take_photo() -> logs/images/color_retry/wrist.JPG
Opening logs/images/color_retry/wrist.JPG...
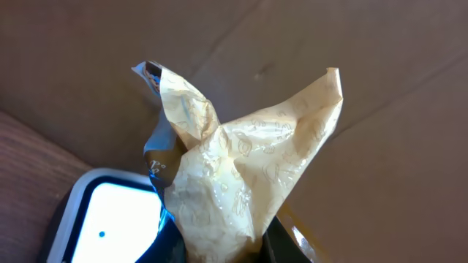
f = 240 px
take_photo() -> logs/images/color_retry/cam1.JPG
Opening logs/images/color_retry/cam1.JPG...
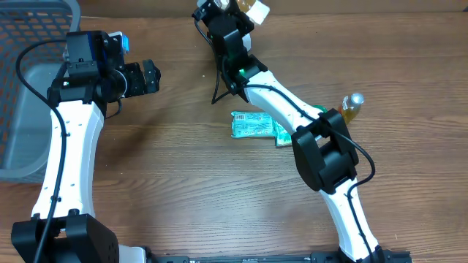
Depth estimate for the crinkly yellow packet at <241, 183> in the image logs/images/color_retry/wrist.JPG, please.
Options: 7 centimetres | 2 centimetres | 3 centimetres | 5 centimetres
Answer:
7 centimetres
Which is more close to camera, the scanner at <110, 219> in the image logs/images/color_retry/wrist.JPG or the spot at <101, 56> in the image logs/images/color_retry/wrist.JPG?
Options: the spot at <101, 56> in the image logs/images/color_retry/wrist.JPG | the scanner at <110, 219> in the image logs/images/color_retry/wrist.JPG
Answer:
the scanner at <110, 219> in the image logs/images/color_retry/wrist.JPG
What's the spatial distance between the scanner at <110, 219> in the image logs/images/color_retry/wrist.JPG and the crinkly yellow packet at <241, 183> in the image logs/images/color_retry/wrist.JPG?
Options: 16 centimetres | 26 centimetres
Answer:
16 centimetres
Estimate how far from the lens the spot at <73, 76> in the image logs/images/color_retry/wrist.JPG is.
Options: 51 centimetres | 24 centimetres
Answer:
24 centimetres
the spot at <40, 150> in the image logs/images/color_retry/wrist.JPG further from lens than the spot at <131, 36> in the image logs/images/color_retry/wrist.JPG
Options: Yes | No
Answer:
Yes
